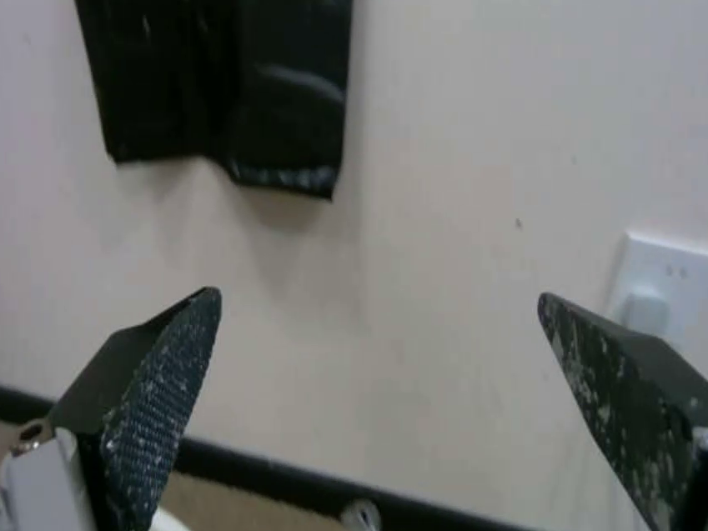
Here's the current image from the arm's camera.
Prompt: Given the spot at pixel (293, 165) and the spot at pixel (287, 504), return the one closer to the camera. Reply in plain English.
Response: Between the spot at pixel (293, 165) and the spot at pixel (287, 504), the one more in the foreground is the spot at pixel (293, 165).

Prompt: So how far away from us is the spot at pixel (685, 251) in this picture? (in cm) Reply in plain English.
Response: Seen from the camera, the spot at pixel (685, 251) lies at a depth of 41.1 cm.

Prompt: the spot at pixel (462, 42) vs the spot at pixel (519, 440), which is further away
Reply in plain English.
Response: Of the spot at pixel (462, 42) and the spot at pixel (519, 440), the one farther from the camera is the spot at pixel (519, 440).

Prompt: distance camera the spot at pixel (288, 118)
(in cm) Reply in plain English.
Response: Relative to the camera, the spot at pixel (288, 118) sits at a depth of 39.2 cm.

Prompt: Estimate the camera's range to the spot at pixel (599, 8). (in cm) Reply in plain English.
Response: The camera is separated from the spot at pixel (599, 8) by 36.8 cm.

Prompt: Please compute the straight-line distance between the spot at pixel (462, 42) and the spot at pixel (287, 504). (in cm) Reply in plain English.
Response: The 3D distance between the spot at pixel (462, 42) and the spot at pixel (287, 504) comes to 52.7 cm.

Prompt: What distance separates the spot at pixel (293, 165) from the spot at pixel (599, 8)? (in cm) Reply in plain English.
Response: The distance from the spot at pixel (293, 165) to the spot at pixel (599, 8) is 30.1 cm.

